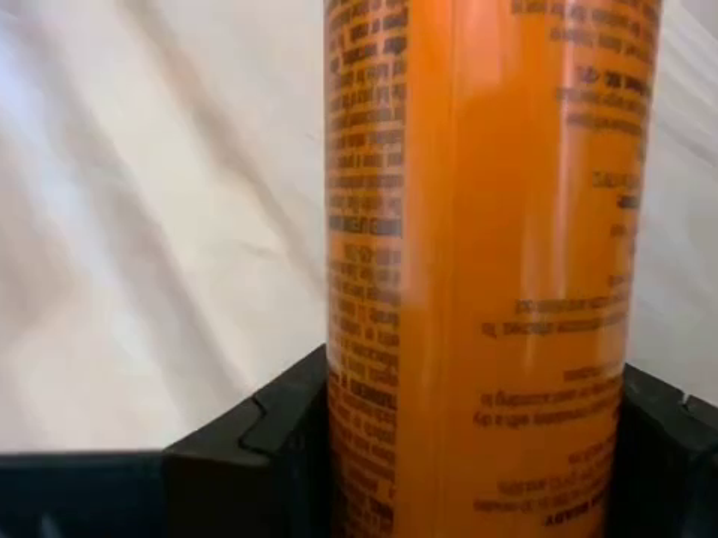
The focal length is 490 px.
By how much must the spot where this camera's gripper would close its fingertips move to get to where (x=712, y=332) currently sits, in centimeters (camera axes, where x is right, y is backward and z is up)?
(7.7, -1.6, 0.2)

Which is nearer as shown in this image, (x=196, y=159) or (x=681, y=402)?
(x=681, y=402)

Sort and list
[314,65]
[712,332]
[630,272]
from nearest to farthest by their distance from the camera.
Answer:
1. [630,272]
2. [712,332]
3. [314,65]

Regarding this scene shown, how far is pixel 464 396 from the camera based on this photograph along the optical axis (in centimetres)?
6.0

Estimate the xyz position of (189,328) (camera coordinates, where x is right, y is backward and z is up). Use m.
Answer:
(-0.062, -0.183, -0.022)

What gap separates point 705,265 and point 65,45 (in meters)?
0.246

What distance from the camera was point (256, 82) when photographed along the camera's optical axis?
0.575 feet

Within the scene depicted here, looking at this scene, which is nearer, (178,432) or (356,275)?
(356,275)

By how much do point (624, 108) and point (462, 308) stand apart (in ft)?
0.110

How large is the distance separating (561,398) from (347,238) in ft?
0.118

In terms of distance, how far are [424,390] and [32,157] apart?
0.708 ft

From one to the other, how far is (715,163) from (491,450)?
0.382 feet

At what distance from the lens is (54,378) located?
8.09 inches

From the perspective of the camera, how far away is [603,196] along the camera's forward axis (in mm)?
59

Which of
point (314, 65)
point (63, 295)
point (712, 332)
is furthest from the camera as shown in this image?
point (63, 295)

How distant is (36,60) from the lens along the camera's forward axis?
21.1 centimetres

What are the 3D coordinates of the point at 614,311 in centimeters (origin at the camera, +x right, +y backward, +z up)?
(3.5, -6.3, -0.6)

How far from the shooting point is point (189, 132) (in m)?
0.185

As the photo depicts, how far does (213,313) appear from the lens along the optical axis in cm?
18.0

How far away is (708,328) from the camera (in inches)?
4.88

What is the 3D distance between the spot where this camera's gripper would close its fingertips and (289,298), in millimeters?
76

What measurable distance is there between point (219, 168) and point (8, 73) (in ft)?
0.372

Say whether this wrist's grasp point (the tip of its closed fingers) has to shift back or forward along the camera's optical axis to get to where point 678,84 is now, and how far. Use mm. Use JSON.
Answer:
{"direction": "forward", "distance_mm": 20}

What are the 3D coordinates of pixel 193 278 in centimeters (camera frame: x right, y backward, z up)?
(-6.0, -18.3, -0.4)

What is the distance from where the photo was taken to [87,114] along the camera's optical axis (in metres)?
0.202

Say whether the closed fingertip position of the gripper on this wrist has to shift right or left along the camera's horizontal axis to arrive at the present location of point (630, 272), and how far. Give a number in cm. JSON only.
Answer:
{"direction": "right", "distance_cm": 1.8}
